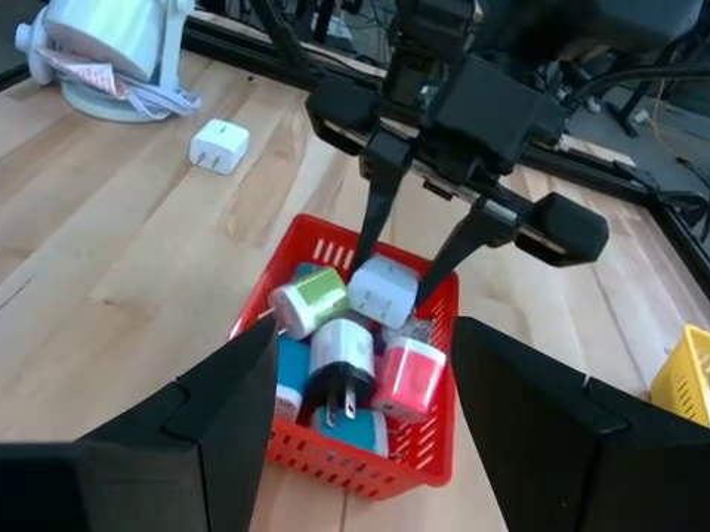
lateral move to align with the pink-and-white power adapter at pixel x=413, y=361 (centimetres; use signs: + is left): -3.1
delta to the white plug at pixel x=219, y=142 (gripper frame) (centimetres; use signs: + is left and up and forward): (+10.8, +0.5, +33.2)
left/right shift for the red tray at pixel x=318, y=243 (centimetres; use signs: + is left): +1.9
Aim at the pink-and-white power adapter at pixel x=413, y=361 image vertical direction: down
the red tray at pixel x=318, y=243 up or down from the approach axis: down
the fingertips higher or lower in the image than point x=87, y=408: higher
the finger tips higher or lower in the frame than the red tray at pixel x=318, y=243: lower
